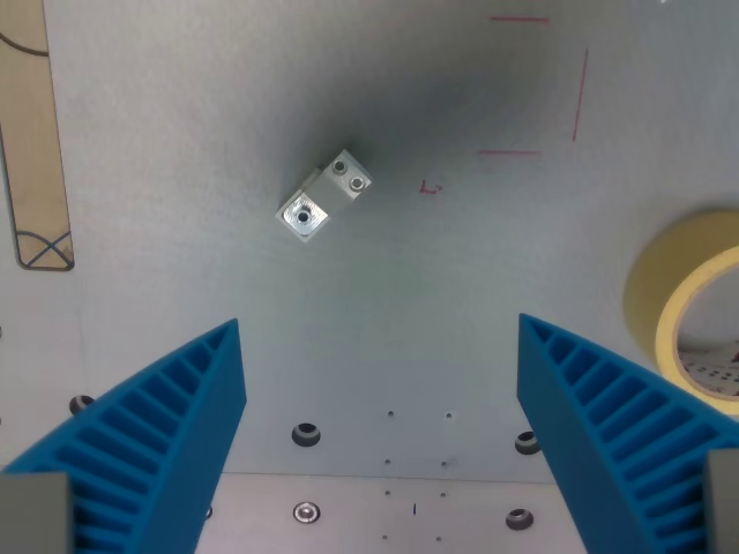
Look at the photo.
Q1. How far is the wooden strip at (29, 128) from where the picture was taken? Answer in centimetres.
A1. 36.1

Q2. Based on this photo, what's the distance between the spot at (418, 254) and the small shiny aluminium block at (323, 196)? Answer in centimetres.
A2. 7.0

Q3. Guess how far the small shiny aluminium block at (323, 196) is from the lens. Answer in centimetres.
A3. 35.3

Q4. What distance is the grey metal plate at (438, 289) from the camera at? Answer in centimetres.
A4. 40.2

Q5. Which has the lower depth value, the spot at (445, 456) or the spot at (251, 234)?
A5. spot at (251, 234)

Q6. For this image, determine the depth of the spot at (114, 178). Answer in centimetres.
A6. 37.3

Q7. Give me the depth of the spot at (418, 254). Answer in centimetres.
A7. 39.3

